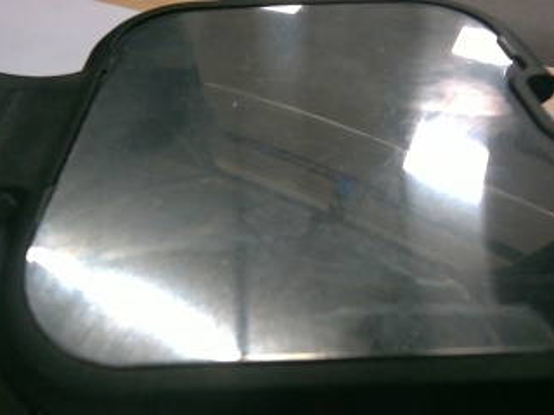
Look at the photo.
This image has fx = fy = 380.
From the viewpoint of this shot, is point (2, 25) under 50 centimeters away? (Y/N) Y
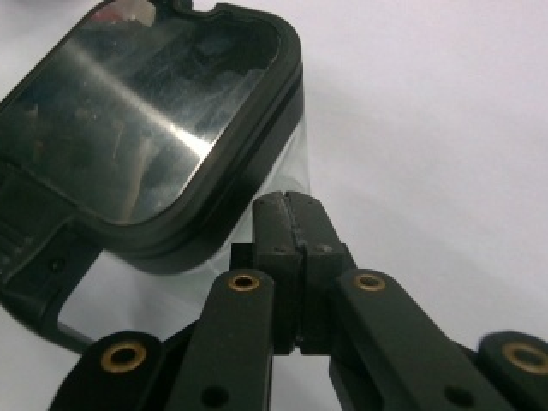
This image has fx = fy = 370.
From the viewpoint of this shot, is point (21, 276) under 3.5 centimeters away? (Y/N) N
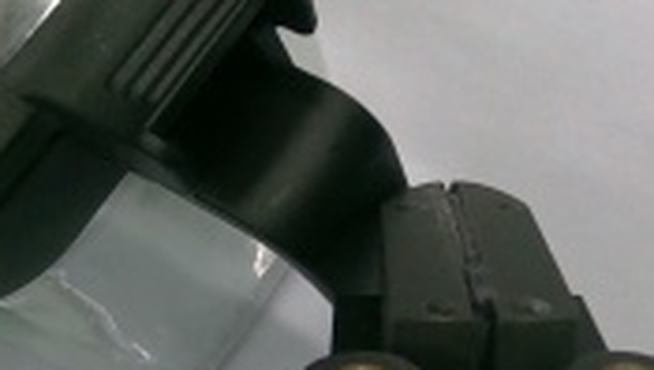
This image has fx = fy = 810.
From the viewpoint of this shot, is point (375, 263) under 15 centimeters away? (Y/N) Y
